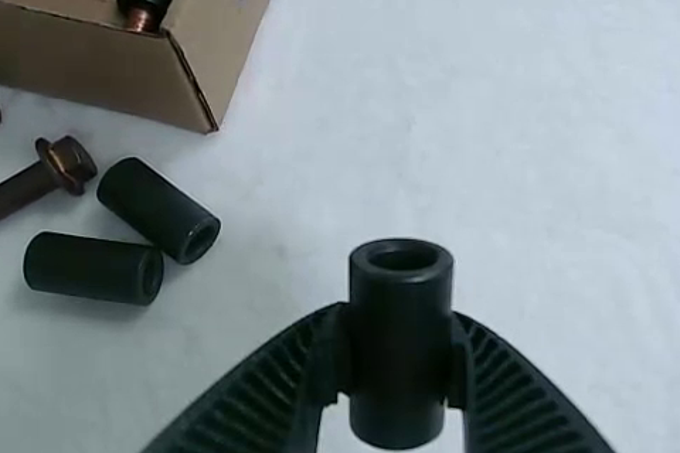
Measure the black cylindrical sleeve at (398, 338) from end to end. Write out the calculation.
True span ≈ 4.2 cm
Edge pixels: (394, 448), (402, 240)
Apparent span = √((402 − 394)² + (448 − 240)²) = 208 px
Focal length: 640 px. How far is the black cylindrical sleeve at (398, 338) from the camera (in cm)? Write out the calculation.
Distance = focal length × true span ÷ apparent span = 640 × 4.2 ÷ 208 = 12.9 cm
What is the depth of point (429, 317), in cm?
12.0
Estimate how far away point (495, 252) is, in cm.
20.7
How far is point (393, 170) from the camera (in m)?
0.216
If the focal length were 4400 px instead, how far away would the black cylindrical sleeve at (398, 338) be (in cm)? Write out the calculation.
Distance = focal length × true span ÷ apparent span = 4400 × 4.2 ÷ 208 = 88.8 cm
